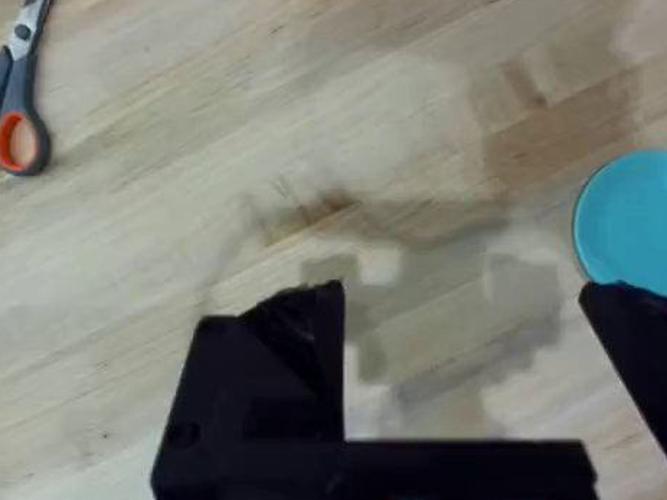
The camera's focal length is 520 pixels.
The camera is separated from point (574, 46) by 39.2 centimeters.
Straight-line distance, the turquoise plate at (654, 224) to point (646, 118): 7.9 centimeters.
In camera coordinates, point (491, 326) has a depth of 39.3 centimeters.
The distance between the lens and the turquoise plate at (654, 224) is 38.2 centimeters.
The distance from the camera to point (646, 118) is 38.8 centimeters.
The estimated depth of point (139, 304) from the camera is 40.9 centimeters.
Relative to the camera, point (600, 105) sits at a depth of 39.0 centimeters.
